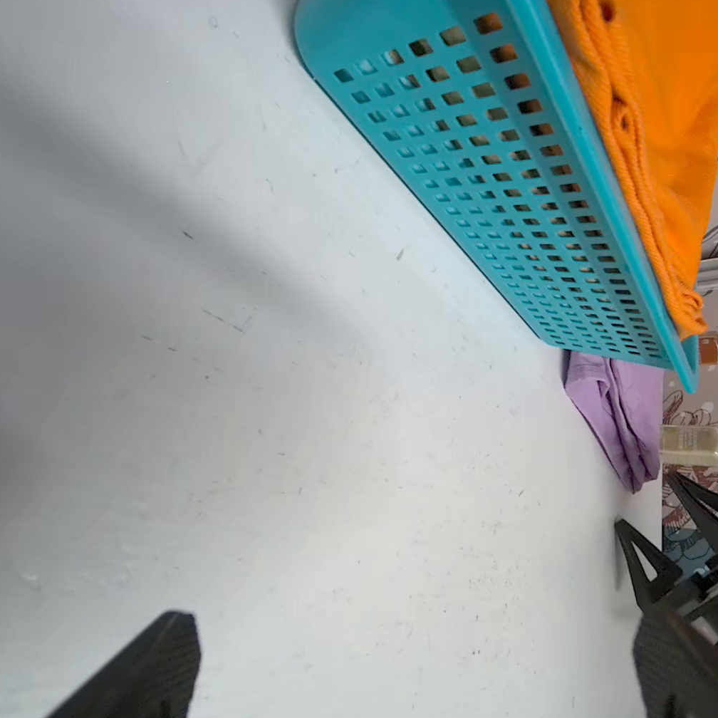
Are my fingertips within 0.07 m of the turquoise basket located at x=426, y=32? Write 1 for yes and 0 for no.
0
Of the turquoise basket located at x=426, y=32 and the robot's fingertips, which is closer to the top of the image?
the turquoise basket located at x=426, y=32
